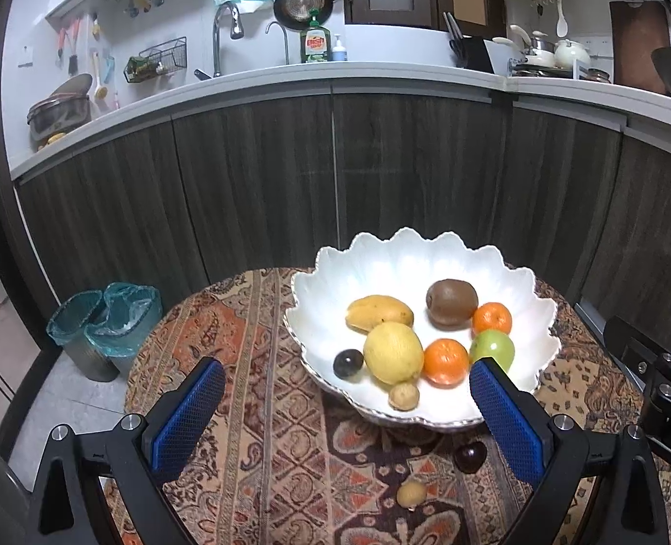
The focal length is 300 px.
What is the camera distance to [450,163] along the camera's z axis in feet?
2.241

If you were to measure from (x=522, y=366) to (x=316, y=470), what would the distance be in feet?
0.711

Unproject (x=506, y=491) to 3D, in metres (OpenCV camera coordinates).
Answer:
(0.137, 0.180, 0.164)

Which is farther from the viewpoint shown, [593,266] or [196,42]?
[196,42]

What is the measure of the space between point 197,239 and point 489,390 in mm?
829

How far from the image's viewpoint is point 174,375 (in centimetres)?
28.6

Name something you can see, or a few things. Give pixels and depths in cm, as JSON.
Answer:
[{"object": "dark plum", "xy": [348, 364], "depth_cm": 25.8}, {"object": "white scalloped bowl", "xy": [521, 284], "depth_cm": 30.8}, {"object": "small tan fruit", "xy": [404, 396], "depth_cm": 22.8}, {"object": "mango", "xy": [380, 313], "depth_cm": 31.1}, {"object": "small yellow fruit", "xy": [410, 493], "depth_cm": 17.0}, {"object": "green apple", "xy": [493, 348], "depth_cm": 24.5}]

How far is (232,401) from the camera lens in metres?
0.264

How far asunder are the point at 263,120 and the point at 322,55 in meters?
0.523

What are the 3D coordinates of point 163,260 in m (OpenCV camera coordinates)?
(-0.525, -0.036, 0.808)

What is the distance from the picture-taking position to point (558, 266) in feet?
1.610

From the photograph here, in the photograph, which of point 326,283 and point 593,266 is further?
point 593,266

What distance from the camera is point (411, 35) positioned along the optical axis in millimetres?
902

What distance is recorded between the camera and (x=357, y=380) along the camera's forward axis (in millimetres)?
272

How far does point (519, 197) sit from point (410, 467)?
0.661 m

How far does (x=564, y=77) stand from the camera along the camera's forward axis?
2.160ft

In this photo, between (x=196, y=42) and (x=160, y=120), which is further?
(x=196, y=42)

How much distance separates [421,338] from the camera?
0.321m
